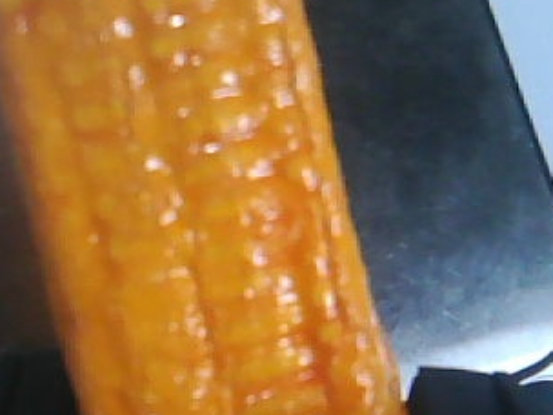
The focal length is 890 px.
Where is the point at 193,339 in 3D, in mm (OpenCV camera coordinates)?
(-8, 13, 88)

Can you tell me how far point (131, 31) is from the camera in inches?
3.51

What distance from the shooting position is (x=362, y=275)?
98mm

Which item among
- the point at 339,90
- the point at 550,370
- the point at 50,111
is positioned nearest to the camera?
the point at 50,111

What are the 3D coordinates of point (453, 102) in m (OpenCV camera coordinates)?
(0.038, -0.022, 0.191)

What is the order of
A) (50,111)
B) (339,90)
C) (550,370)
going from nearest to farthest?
1. (50,111)
2. (339,90)
3. (550,370)

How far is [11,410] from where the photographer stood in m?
0.10

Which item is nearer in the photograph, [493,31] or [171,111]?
[171,111]

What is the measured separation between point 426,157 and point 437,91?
0.01 metres

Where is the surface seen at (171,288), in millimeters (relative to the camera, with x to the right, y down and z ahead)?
(-10, 8, 88)

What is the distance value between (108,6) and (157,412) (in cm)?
4.1

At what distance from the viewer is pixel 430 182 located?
18.6cm

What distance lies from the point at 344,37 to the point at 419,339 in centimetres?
6.4

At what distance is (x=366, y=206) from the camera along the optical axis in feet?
0.59

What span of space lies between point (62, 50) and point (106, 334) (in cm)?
2.9

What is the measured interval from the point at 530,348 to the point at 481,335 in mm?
12

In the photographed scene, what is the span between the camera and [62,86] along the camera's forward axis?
0.291 ft

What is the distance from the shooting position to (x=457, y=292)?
0.18 meters

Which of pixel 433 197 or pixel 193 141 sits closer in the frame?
pixel 193 141

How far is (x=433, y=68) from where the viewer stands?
0.19 meters

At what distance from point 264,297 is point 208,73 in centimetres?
2.3

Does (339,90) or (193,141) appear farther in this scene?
(339,90)

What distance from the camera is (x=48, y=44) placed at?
0.09m
